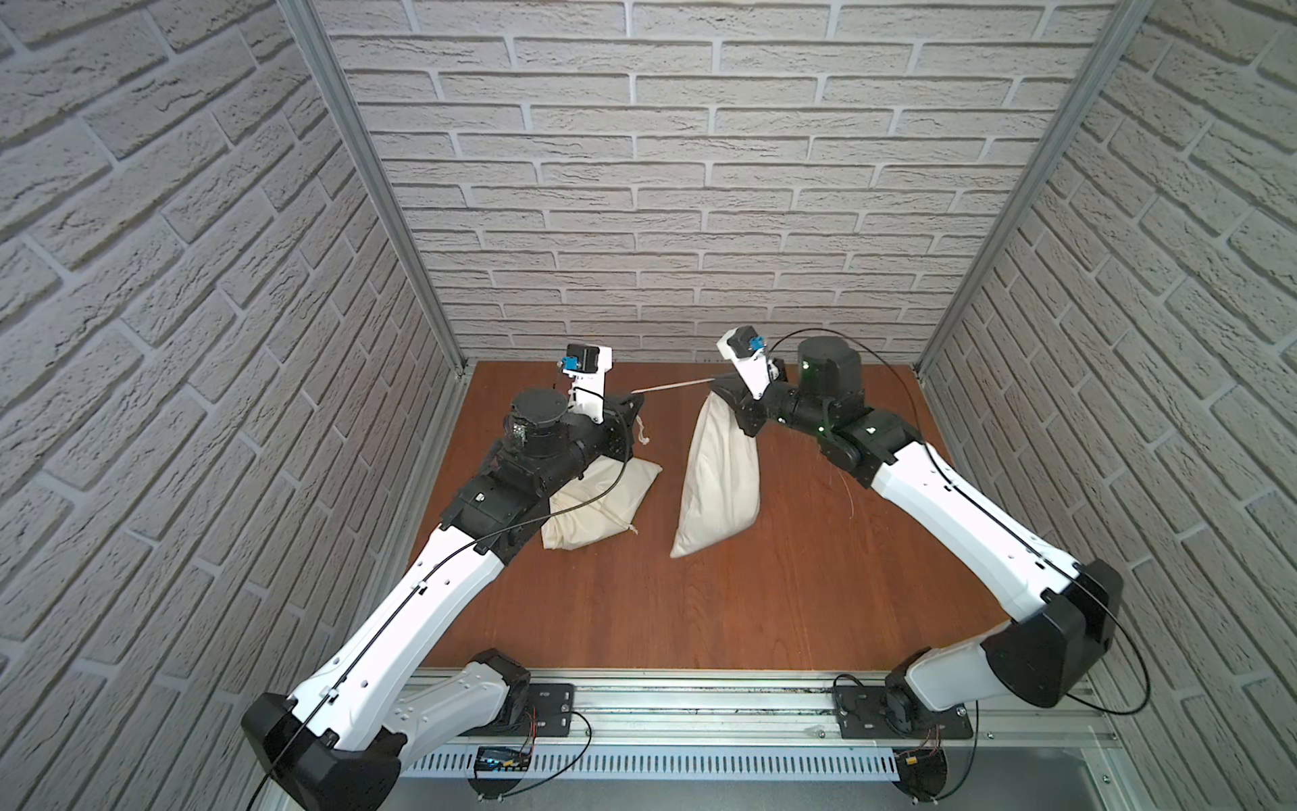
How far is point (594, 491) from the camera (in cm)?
92.2
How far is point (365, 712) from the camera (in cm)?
39.1
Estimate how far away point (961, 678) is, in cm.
56.0
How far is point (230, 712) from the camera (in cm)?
62.4
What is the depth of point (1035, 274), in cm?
90.3
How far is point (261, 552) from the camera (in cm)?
66.3
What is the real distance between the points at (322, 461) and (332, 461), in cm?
1.7
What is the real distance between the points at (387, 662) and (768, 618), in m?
0.62
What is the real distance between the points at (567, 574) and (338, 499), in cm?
40.4
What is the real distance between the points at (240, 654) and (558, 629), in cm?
42.3
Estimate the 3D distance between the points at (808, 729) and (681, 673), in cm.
20.8
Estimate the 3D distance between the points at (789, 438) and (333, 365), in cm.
87.9
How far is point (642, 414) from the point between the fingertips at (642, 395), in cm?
2.8
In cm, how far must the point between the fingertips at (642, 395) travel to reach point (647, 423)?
4.2
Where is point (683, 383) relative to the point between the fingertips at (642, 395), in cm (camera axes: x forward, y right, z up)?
2.7, 5.7, 1.8
